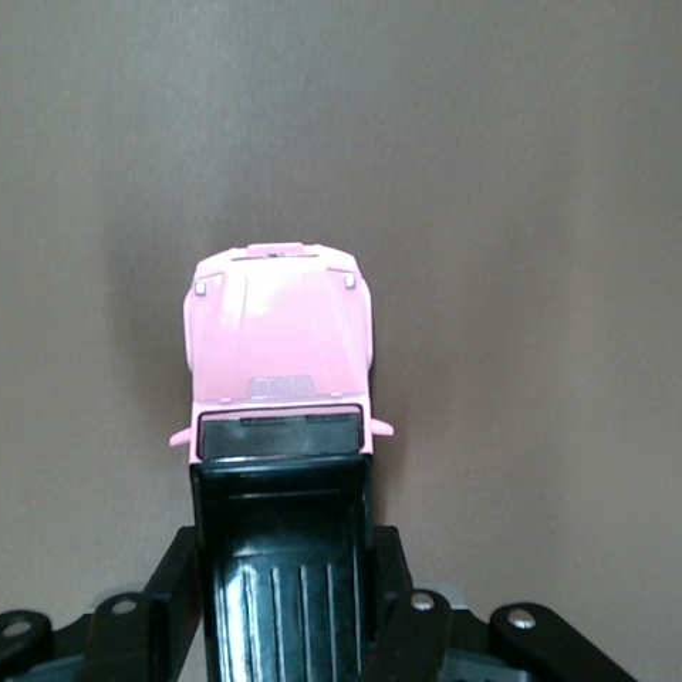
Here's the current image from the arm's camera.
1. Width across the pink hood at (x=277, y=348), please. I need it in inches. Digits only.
2.0
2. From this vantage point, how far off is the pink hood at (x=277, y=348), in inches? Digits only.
5.9
